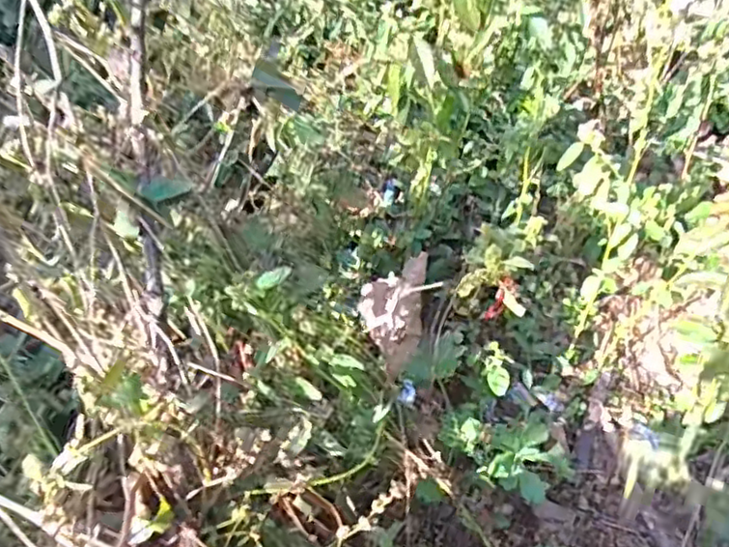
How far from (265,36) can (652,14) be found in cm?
46.8

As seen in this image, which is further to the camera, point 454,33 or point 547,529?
point 454,33

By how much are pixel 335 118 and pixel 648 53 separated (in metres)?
0.390

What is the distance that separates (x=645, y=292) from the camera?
0.691m

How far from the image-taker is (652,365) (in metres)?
0.645

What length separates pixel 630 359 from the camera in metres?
0.646

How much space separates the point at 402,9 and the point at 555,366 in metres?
0.491

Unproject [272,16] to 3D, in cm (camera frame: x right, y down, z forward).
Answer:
(-10.8, -30.9, 81.6)

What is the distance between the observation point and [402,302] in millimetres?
634

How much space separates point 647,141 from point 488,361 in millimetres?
385

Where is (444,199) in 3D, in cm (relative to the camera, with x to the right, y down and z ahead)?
(8.8, -7.8, 69.6)

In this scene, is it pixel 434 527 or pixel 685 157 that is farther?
pixel 685 157

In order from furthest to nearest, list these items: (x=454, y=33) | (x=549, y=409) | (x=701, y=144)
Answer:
1. (x=454, y=33)
2. (x=701, y=144)
3. (x=549, y=409)

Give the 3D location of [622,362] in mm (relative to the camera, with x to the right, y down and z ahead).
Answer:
(263, 91, 641)

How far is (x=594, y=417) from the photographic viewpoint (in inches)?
24.11

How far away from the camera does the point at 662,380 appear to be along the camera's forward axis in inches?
24.92

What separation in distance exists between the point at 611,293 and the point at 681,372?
109 millimetres

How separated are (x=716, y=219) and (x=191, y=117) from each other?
597mm

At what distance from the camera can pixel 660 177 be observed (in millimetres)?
749

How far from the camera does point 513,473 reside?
0.519 m

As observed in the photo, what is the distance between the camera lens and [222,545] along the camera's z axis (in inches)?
16.00

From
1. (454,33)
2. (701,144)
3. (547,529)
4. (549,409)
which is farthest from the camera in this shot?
(454,33)

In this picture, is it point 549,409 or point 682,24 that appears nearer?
point 549,409
